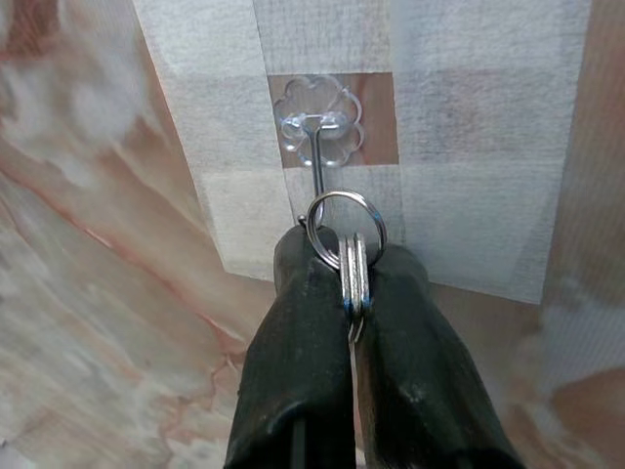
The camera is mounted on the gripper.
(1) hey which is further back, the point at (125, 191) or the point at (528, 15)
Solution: the point at (125, 191)
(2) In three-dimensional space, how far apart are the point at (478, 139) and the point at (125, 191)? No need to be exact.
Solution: ~5 inches
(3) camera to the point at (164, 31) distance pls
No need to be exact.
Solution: ~4 inches
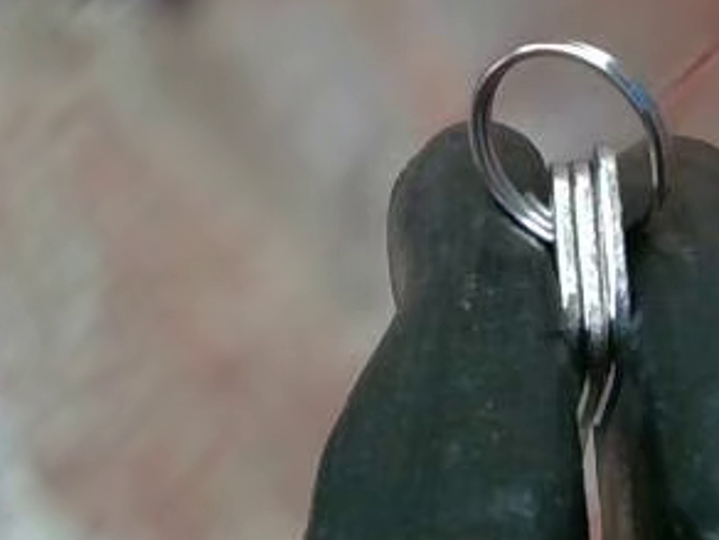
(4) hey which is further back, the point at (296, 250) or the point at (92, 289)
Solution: the point at (92, 289)
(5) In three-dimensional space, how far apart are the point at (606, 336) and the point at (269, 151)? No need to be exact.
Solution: ~13 inches
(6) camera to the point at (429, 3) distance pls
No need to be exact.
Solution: ~11 inches
